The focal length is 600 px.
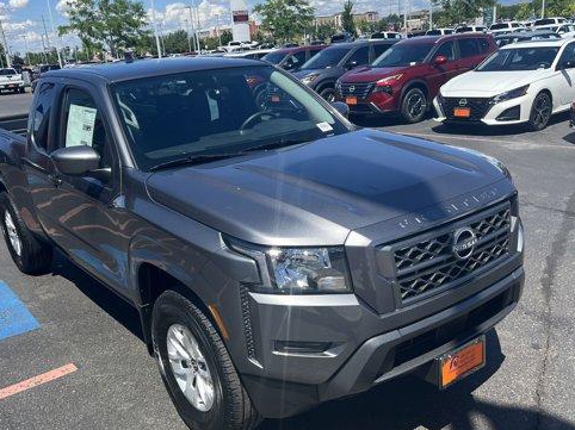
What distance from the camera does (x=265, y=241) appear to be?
2.42 meters

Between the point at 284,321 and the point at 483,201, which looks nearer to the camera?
the point at 284,321

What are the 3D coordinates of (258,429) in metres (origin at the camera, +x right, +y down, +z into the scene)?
(-0.16, 1.14, 3.16)

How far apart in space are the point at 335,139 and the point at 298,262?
141 cm

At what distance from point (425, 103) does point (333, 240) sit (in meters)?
12.1

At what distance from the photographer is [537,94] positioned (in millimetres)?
11175

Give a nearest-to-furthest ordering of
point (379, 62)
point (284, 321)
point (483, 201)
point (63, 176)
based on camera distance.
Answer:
1. point (284, 321)
2. point (483, 201)
3. point (63, 176)
4. point (379, 62)

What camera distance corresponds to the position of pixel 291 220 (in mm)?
2495

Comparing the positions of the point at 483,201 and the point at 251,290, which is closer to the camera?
the point at 251,290

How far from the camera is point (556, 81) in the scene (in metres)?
11.6

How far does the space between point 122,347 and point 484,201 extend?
2.60 m

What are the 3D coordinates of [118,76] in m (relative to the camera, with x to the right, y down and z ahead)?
(-1.05, -0.86, 3.75)

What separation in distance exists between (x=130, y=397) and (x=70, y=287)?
2105 mm

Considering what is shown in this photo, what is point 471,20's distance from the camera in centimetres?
5983

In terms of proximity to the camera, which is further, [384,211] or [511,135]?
[511,135]

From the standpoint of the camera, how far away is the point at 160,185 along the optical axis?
9.84 feet

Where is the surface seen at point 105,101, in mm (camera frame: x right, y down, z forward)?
(-1065, -663, 3527)

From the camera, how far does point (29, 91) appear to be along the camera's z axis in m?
43.6

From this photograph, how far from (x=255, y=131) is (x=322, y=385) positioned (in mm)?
1772

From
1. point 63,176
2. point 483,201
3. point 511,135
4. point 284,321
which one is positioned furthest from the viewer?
point 511,135

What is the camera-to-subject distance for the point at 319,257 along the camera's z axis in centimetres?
244

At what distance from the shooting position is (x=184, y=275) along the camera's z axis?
2717 mm

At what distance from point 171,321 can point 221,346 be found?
453 mm
